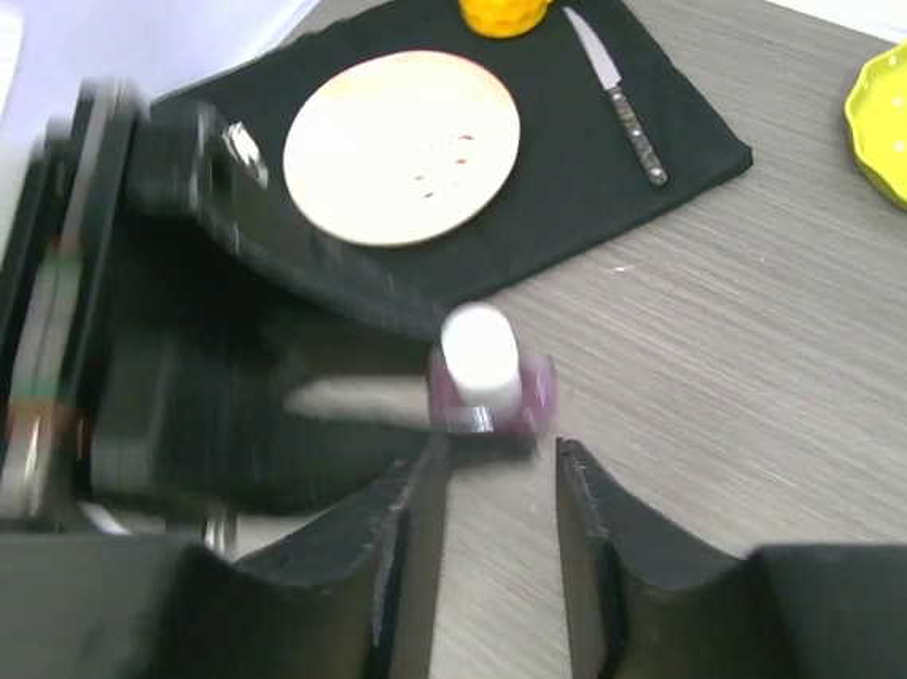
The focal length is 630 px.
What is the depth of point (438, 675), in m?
0.40
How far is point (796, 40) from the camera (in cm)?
56.0
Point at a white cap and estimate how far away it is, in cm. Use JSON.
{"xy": [479, 342], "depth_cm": 13.2}
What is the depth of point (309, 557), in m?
0.08
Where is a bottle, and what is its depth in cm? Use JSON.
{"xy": [489, 385], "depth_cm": 13.0}
